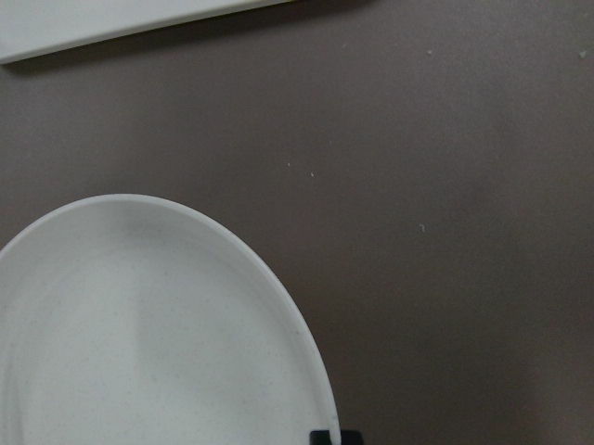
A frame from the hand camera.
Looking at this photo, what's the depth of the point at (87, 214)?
around 20.3 cm
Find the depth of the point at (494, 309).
around 20.0 cm
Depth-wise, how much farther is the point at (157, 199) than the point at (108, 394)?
around 4.2 cm
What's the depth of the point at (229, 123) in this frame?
around 25.0 cm
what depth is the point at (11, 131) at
around 29.3 cm
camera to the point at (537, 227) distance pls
around 20.1 cm
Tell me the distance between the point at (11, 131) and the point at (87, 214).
around 14.5 cm
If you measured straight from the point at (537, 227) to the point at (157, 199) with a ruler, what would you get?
around 19.9 cm
